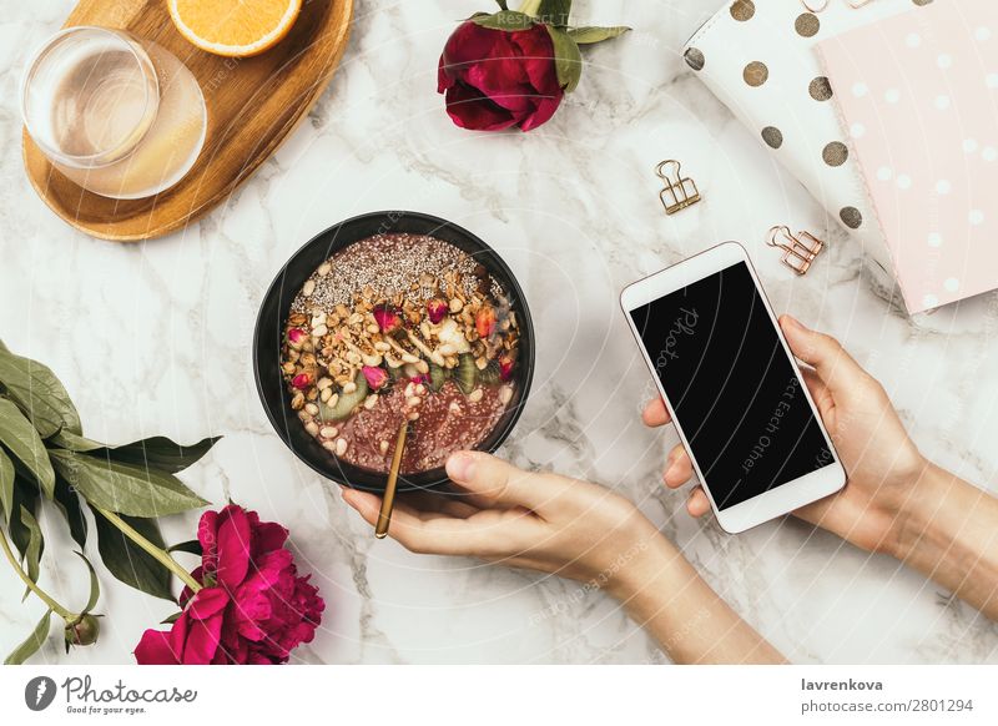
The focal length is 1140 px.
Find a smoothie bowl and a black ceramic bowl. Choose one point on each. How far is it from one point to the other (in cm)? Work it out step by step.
Smoothie bowl: at (393, 349), depth: about 58.3 cm
Black ceramic bowl: at (281, 312), depth: about 57.4 cm
Offset across the image: about 5.9 cm
Depth offset = 58.3 - 57.4 = 0.9 cm
Distance = sqrt(offset across the image^2 + depth offset^2) = sqrt(5.9^2 + 0.9^2) = 6.0 cm
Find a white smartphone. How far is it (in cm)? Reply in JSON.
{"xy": [732, 387], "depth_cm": 58.2}
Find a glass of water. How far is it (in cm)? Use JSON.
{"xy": [114, 111], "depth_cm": 57.9}
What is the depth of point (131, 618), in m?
0.62
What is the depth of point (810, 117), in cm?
58.2
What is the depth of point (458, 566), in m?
0.61
